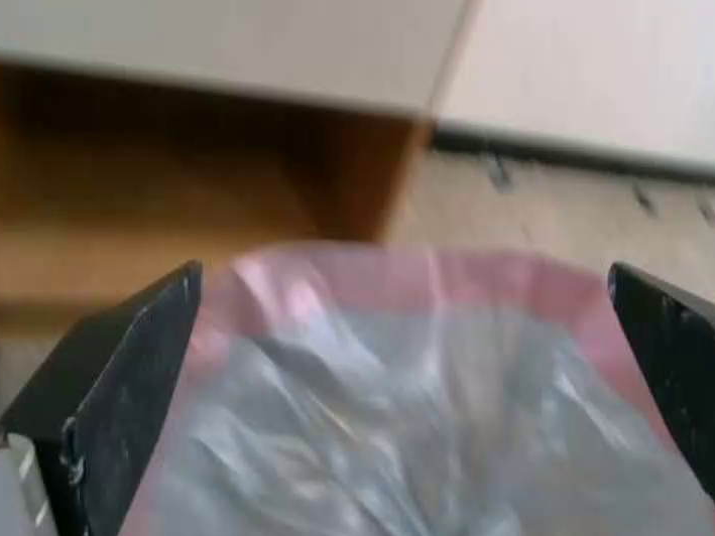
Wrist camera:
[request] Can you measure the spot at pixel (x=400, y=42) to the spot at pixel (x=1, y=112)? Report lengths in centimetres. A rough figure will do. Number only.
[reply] 41
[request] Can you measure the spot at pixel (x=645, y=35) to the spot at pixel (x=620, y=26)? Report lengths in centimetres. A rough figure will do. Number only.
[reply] 7
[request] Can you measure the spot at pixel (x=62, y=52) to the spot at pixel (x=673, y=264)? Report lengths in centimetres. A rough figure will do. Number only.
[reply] 112
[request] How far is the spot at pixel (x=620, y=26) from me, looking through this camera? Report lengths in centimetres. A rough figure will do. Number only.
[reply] 91
